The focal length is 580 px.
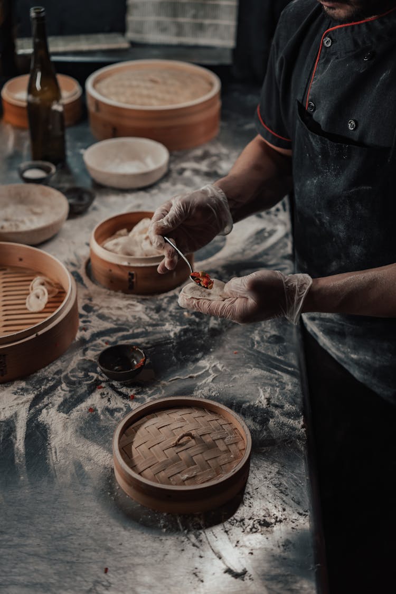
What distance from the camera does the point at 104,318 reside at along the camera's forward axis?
2.44 metres

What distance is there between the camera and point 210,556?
155 cm

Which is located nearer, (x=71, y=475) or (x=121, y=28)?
(x=71, y=475)

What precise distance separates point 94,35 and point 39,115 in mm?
1847

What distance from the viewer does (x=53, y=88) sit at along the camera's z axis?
10.8 feet

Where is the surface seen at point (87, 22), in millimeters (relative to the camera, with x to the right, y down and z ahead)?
(-949, -2354, 5004)

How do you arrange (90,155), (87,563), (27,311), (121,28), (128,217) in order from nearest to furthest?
(87,563)
(27,311)
(128,217)
(90,155)
(121,28)

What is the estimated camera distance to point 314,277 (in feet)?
7.95

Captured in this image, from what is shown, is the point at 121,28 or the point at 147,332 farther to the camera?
the point at 121,28

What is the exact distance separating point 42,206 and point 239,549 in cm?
209

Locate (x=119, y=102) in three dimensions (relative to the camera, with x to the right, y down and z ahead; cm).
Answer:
(-50, -125, 373)

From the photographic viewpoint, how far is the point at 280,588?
1.48 metres

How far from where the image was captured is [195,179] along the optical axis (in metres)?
3.47

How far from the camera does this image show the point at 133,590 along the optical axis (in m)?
1.48

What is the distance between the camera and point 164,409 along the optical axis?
1888 mm

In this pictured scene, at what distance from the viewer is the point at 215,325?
241 cm

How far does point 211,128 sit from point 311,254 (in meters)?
1.81

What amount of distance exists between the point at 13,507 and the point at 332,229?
4.74 feet

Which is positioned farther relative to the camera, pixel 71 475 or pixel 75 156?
pixel 75 156

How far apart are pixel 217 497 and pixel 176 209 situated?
1.13 meters

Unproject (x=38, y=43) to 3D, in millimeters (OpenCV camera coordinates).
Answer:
(-841, -1339, 3084)

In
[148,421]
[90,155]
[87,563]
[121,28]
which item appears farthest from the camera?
[121,28]

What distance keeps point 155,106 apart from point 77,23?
6.23 feet
